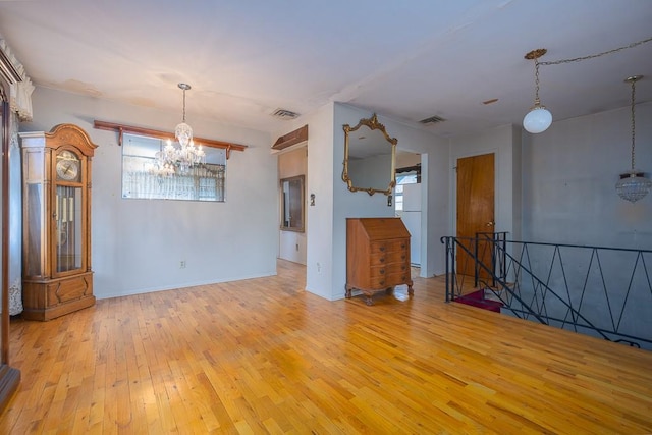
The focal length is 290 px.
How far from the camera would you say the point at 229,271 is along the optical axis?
4.81 meters

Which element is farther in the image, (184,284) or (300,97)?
(184,284)

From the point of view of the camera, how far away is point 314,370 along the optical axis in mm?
2131

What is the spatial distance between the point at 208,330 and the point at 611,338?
18.0 feet

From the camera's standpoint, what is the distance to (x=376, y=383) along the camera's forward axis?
1963 millimetres

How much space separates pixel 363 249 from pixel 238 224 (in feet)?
7.52

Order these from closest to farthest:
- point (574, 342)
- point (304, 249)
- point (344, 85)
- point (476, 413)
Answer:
point (476, 413) < point (574, 342) < point (344, 85) < point (304, 249)

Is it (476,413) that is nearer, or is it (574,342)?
(476,413)

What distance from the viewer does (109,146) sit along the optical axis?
3.84 meters

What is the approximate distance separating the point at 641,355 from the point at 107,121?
614 centimetres

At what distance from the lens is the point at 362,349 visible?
245 centimetres

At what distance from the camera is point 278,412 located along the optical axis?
1.69 meters

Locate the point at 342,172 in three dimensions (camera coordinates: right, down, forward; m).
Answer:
(0.23, -0.62, 3.98)

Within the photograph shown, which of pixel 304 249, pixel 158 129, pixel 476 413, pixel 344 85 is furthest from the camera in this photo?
pixel 304 249

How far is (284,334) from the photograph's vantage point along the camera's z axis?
2748 mm

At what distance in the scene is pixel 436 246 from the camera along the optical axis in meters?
5.38

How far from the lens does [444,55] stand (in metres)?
2.69

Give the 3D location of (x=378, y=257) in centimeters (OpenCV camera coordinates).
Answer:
(69, 52, 377)

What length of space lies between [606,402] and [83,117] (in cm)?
570

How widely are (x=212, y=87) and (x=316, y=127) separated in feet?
4.75

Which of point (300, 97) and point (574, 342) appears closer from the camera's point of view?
point (574, 342)

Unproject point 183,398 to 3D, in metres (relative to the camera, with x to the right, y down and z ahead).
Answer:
(-0.88, 1.13, 1.79)

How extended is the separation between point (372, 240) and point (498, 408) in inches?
86.6
